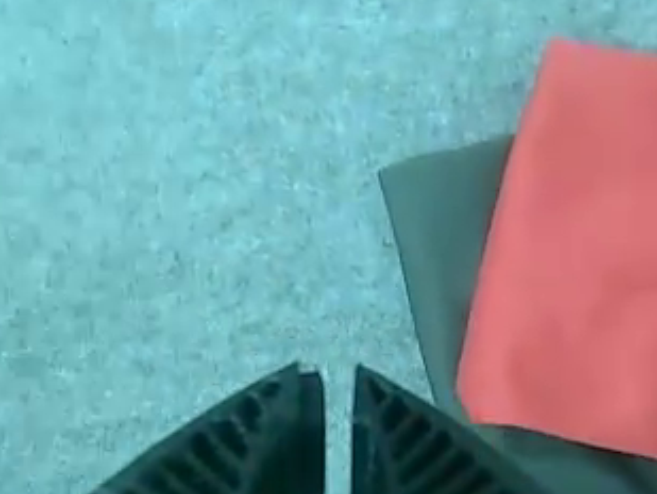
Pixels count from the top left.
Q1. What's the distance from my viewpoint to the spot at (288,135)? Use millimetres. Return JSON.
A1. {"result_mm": 369}

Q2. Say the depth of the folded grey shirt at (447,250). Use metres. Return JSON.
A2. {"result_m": 0.332}

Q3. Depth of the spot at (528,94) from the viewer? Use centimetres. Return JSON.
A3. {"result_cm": 35.5}

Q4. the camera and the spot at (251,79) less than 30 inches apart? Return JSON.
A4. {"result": true}

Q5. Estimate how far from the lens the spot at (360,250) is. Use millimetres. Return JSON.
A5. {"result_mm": 352}

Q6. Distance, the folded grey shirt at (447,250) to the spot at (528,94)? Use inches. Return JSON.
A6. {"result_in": 2.8}

